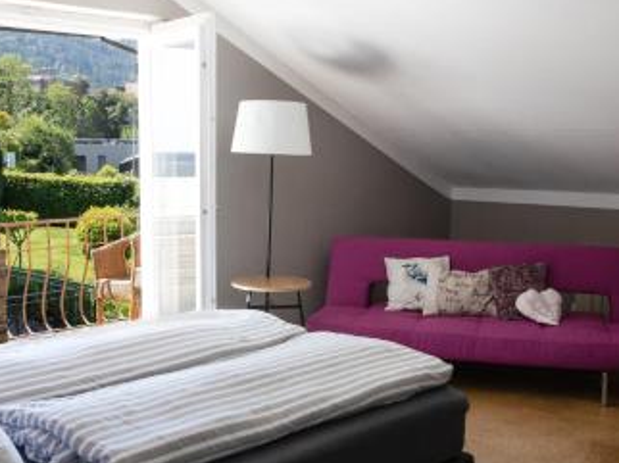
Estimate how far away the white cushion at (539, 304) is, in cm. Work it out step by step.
Opposite edges: (515, 306), (562, 306)
Real span ≈ 26.7 cm
Span in the image = 562 − 515 = 47 px
Focal length ≈ 800 px
Distance from the camera = focal length × real span / span in the image = 800 × 26.7 / 47 = 454.5 cm
